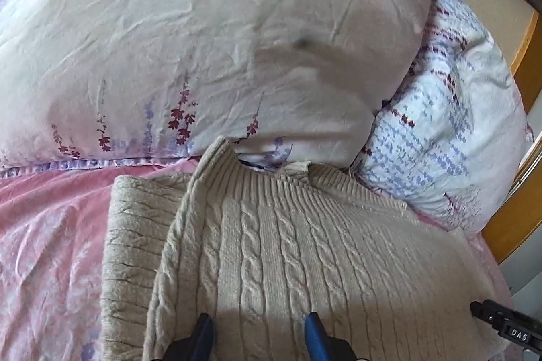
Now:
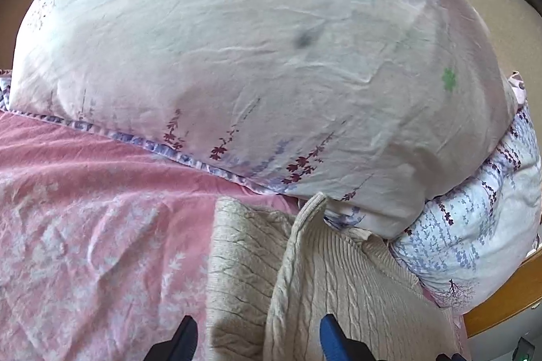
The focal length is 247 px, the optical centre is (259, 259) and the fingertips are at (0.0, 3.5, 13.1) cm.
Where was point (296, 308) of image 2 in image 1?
[193, 261]
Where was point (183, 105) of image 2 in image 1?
[53, 119]
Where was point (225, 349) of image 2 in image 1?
[111, 318]
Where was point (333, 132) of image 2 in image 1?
[187, 70]
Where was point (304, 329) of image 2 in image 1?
[210, 283]
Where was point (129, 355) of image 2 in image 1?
[43, 342]
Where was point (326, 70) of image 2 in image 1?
[146, 24]
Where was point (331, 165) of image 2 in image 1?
[208, 103]
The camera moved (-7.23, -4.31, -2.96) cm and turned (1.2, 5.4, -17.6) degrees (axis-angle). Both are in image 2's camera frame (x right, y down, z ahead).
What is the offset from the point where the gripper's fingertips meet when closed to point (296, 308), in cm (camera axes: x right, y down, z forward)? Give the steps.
In image 1: (193, 261)
Lens distortion: small
Without the rotation = (193, 261) rotated by (-1.2, -5.4, 17.6) degrees = (170, 242)
Parallax in x = 170 - 296 = -126 px
Pixels from centre = 170 - 259 = -89 px
Depth = (focal length · move right - pixels from centre · move ahead) / parallax = (247 · (-7.23) - (-89) · (-2.96)) / (-126) = (-1785.81 - 263.44) / (-126) = -2049.25 / (-126) = 16.3 cm
Right of the camera = (x - centre x) · depth / focal length = (296 - 259) · 16.3 / 247 = 2.4 cm
Down from the camera = (y - centre y) · depth / focal length = (308 - 259) · 16.3 / 247 = 3.2 cm
Offset = (right, down, depth) - fingertips = (2.4, 3.2, 16.3) - (0.0, 3.5, 13.1) = (2.4, -0.3, 3.2) cm
Between the fingers? no
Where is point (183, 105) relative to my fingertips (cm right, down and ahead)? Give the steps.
In image 1: (53, 119)
Lens distortion: too large to triangulate
Estimated depth ≈ 12.9 cm
Right of the camera ≈ -4.8 cm
Down from the camera ≈ -9.8 cm
Offset = (right, down, depth) - fingertips = (-4.8, -9.8, 12.9) - (0.0, 3.5, 13.1) = (-4.8, -13.3, -0.2) cm
Between the fingers? no
